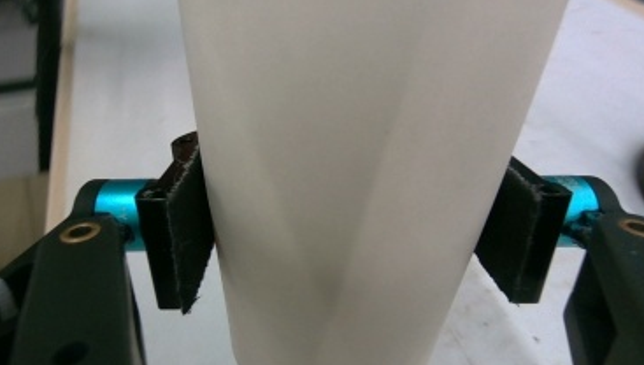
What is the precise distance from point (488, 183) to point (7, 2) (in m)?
2.047

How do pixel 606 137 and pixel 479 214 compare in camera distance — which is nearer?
pixel 479 214

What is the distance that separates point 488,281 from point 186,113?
21.3 centimetres

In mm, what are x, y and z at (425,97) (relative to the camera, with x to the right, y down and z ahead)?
(14, -12, 53)

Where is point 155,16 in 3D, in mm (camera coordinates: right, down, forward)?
(-157, -156, 347)

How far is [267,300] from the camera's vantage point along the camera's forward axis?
8.4cm

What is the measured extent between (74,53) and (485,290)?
1.141 ft

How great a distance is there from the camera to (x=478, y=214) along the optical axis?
7.6cm

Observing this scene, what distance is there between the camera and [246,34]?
5.2 centimetres

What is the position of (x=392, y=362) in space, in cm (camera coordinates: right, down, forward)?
(1.7, 4.3, 9.2)

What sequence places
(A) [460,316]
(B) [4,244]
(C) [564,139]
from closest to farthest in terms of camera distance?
1. (A) [460,316]
2. (C) [564,139]
3. (B) [4,244]

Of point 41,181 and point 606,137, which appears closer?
point 606,137

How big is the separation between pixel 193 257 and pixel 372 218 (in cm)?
4.6

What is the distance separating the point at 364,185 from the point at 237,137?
2.2cm

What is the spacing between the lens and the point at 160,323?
169 mm

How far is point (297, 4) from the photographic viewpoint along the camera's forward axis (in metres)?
0.048

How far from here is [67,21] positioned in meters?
0.338

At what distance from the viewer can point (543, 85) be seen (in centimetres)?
29.5

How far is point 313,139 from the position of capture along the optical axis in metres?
0.057

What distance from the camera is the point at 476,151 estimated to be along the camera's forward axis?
2.47 inches

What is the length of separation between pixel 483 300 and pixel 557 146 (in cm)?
13.0

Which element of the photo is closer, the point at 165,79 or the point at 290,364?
the point at 290,364

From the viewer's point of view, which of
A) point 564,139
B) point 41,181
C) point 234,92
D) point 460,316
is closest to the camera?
point 234,92
